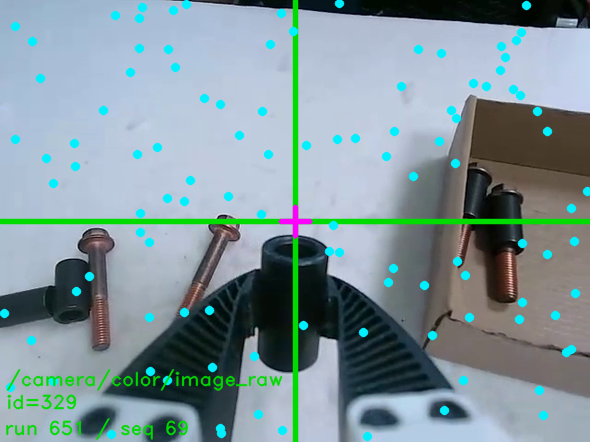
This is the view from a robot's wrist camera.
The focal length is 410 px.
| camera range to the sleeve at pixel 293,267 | 11 cm |
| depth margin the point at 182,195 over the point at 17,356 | 6 cm |
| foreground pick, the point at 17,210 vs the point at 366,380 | the point at 366,380 |
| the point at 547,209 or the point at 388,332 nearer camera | the point at 388,332 |
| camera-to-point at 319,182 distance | 29 cm |
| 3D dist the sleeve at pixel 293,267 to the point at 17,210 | 27 cm |
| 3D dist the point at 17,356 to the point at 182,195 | 13 cm |
